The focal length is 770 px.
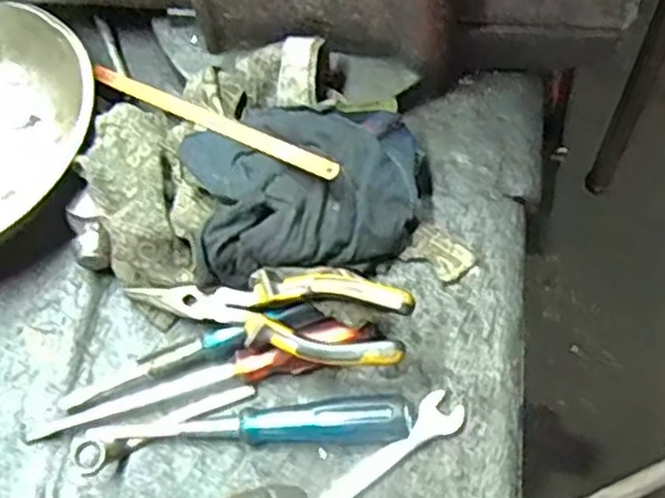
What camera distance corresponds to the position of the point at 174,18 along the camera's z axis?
593 mm

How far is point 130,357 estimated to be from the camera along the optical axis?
52.2 cm

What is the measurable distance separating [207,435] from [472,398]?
169 millimetres

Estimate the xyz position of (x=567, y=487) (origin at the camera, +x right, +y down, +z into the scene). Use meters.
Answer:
(0.373, 0.379, 1.229)

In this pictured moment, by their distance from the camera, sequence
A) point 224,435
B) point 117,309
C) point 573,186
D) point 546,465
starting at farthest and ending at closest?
1. point 573,186
2. point 546,465
3. point 117,309
4. point 224,435

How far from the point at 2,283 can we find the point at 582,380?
103.6cm

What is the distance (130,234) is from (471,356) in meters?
0.234

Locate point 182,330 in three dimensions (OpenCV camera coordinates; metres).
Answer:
(-0.102, 0.055, 0.525)

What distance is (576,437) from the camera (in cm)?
127.7

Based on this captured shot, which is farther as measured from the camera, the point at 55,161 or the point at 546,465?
the point at 546,465

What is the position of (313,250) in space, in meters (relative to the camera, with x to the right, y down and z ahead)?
(-0.012, 0.001, 0.494)

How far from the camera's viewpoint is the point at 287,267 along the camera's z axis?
50.2 cm

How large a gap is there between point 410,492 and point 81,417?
21.5cm

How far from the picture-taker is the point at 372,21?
53.6 centimetres

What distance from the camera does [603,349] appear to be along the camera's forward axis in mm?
1344

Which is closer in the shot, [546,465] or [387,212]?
[387,212]

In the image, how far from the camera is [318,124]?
0.522 metres

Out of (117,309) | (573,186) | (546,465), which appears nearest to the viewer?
(117,309)

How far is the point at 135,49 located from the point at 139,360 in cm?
26.9

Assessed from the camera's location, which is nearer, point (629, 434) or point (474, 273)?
point (474, 273)

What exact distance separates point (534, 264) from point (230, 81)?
1.017 meters

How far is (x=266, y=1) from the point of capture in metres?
0.529

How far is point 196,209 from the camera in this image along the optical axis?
1.658 feet
